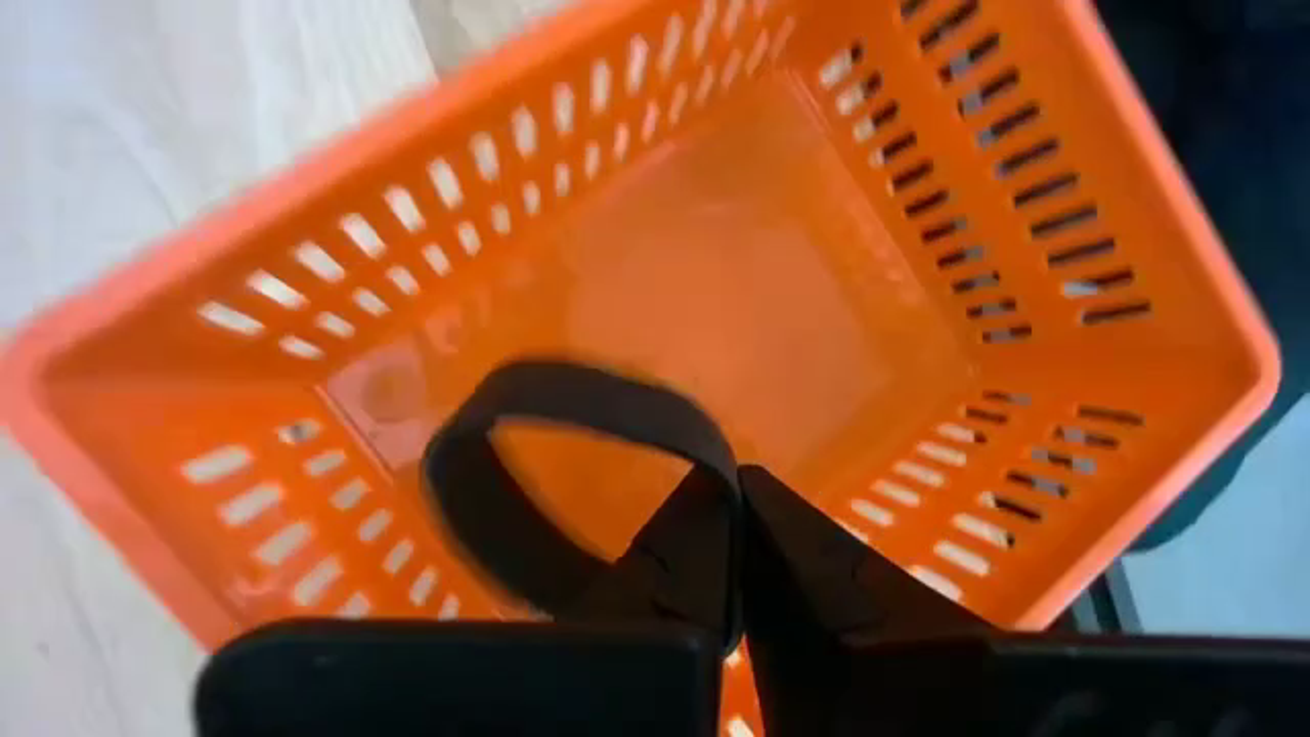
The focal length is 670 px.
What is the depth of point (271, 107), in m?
0.152
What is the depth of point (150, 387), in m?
0.092
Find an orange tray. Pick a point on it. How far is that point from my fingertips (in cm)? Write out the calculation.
Where the fingertips would meet: at (723, 491), depth ≈ 11.0 cm
Orange tray: at (830, 211), depth ≈ 18.6 cm
Ahead = object depth - fingertip depth = 18.6 - 11.0 = 7.6 cm
Right of the fingertips ≈ 3.7 cm
Down from the fingertips ≈ -6.5 cm
Distance = sqrt(ahead^2 + right^2 + down^2) = sqrt(7.6^2 + 3.7^2 + (-6.5)^2) = 10.7 cm
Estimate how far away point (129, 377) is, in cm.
8.8
